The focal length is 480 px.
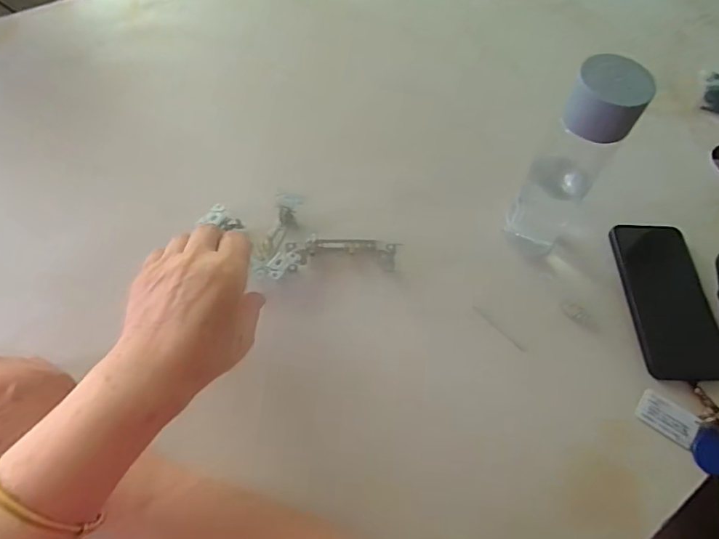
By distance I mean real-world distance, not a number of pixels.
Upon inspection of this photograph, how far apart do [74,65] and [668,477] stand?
77.7 cm

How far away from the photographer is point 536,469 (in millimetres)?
376

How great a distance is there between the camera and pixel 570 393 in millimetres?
412

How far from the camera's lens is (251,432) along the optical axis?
0.446 m

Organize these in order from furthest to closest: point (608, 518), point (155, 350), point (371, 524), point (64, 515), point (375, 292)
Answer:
point (375, 292) → point (371, 524) → point (608, 518) → point (155, 350) → point (64, 515)

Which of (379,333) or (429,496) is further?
(379,333)

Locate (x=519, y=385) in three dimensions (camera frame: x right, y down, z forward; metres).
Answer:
(0.138, 0.100, 0.412)

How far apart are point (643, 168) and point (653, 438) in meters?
0.378

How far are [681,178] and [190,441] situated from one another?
627mm

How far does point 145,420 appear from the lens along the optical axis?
0.921 ft

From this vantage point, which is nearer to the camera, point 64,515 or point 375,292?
point 64,515

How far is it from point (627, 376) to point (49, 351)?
0.520 m

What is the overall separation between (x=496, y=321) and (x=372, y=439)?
15.8 cm

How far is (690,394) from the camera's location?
421 millimetres

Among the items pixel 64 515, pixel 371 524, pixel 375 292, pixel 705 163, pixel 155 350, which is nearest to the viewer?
pixel 64 515

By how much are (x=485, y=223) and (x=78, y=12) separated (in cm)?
61.2

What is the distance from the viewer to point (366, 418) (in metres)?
0.433

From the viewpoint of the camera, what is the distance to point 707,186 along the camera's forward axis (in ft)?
1.821

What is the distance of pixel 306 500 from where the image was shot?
0.425 meters

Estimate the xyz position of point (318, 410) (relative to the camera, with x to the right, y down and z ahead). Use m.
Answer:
(-0.037, 0.129, 0.446)

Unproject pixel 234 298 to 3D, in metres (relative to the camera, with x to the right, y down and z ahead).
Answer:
(-0.084, 0.019, 0.331)

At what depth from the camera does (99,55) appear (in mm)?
625

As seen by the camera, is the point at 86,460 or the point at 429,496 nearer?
the point at 86,460
